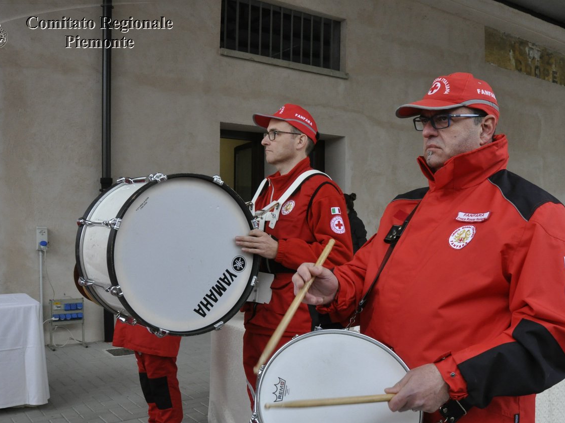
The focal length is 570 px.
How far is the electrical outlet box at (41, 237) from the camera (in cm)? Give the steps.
Opposite edges: (42, 227), (42, 250)
Actual size ≈ 27.0 cm
Size in the image = 250 - 227 = 23 px
Depth = focal length * actual size / size in the image = 570 * 27.0 / 23 = 669.1 cm
